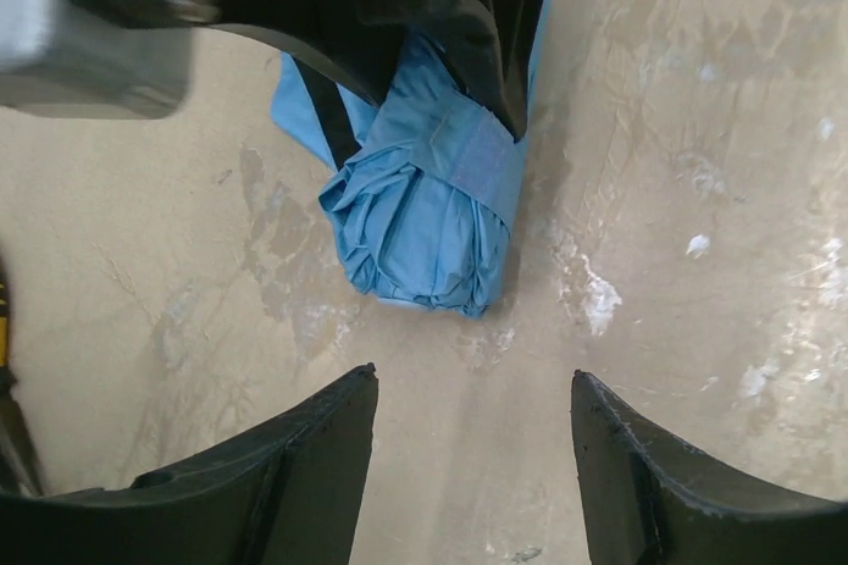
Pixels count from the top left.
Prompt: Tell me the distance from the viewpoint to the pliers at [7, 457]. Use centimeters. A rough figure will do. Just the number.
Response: 27

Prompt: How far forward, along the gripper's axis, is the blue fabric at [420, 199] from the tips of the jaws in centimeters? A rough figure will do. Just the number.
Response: 8

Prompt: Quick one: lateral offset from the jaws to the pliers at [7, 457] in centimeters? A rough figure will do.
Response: 25 to the left

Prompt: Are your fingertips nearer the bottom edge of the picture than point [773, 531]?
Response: no

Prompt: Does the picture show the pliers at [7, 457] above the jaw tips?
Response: no

